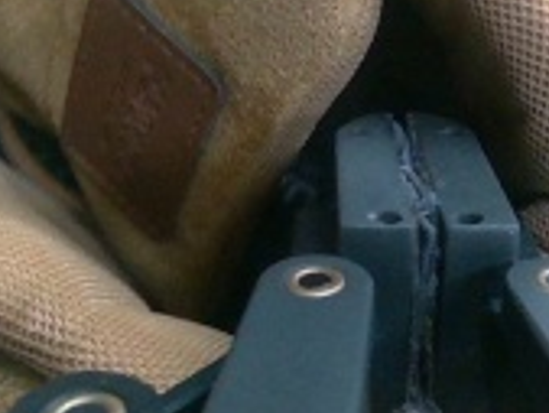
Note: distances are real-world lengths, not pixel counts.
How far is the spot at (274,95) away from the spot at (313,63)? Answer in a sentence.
The estimated distance from the spot at (313,63) to the spot at (274,95) is 7 mm.
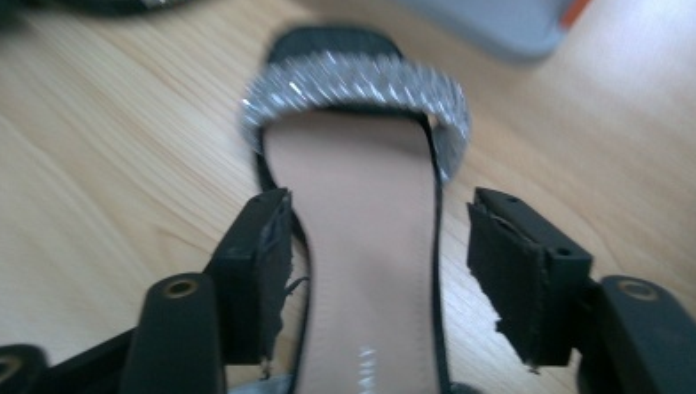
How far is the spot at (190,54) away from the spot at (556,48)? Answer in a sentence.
The estimated distance from the spot at (556,48) to the spot at (190,54) is 210 mm.
